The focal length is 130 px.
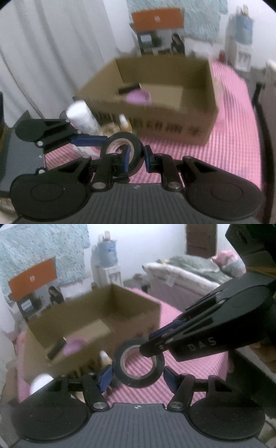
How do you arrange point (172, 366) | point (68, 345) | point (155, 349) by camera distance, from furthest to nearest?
point (68, 345) → point (172, 366) → point (155, 349)

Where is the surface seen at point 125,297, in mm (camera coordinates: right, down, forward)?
(-40, -118, 365)

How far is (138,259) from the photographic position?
193.8 centimetres

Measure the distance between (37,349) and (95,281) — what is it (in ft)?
5.666

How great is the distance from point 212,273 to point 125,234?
62.85 inches

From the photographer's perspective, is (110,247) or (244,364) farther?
(110,247)

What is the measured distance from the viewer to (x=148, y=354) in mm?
136

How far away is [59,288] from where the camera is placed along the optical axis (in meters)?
0.937

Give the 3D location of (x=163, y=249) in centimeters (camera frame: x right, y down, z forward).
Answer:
(47.6, -173.5, 207.0)

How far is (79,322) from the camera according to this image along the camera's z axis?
15.22 inches

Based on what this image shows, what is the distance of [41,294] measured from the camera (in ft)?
2.735

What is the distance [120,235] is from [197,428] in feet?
7.141

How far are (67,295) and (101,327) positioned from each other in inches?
61.49

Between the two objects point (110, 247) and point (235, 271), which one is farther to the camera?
point (110, 247)

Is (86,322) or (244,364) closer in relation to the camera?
(86,322)

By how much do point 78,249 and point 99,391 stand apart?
6.187 feet

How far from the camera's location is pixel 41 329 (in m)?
0.305

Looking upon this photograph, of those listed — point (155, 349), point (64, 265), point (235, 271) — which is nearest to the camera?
point (155, 349)

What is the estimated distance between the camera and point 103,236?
127.0cm

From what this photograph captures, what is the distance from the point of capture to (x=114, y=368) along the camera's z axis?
14.4 centimetres

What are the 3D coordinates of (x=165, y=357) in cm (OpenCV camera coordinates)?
(6.2, 4.6, 29.8)

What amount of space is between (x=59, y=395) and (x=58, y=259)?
5.997 ft

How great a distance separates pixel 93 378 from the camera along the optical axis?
10.1cm
